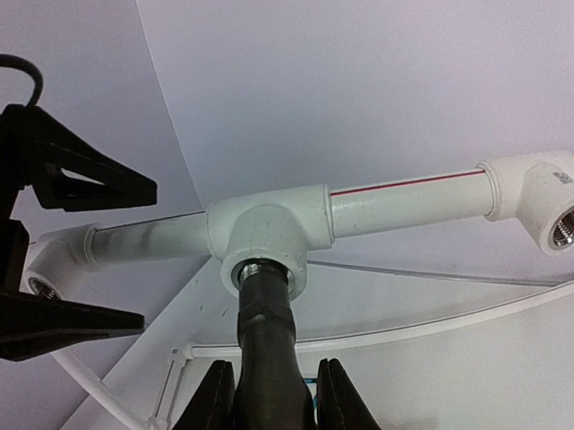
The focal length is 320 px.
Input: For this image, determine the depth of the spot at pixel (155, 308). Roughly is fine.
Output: Estimated at 27 in.
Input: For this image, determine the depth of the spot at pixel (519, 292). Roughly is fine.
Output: Estimated at 20 in.
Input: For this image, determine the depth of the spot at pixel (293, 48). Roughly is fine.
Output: Estimated at 19 in.
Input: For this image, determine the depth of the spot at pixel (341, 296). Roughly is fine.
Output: Estimated at 24 in.
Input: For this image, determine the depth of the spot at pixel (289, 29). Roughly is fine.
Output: Estimated at 19 in.
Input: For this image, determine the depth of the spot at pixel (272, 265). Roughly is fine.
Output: Estimated at 5 in.
